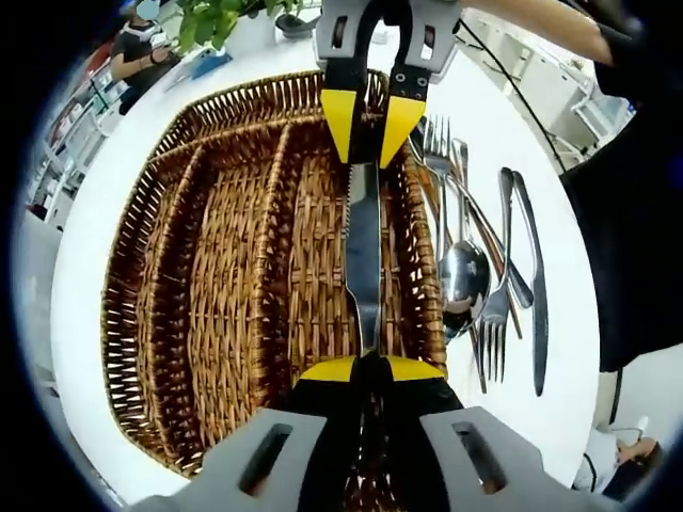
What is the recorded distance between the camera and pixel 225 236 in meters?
0.152

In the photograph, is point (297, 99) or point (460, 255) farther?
point (297, 99)

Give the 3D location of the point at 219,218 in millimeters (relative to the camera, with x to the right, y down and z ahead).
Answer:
(-117, -36, 156)

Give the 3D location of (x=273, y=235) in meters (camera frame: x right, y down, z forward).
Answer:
(-0.050, -0.015, 0.120)

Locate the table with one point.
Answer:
(96, 235)

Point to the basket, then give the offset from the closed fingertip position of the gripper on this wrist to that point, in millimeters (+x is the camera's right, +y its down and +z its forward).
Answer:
[213,288], offset (-105, -31, 14)

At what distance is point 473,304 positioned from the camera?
14.8cm

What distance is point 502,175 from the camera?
192 mm

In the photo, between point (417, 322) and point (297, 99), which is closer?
point (417, 322)

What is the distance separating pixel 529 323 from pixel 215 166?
0.307m

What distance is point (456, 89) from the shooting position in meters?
0.254

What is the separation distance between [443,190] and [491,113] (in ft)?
0.679

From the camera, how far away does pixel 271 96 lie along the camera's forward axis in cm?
18.6

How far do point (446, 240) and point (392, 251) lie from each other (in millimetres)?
46

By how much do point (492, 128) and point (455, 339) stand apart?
10.50 inches

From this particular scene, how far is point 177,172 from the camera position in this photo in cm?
15.4

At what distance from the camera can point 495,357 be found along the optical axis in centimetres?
13.6

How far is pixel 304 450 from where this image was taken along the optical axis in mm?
42

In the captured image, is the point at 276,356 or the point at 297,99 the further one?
the point at 297,99
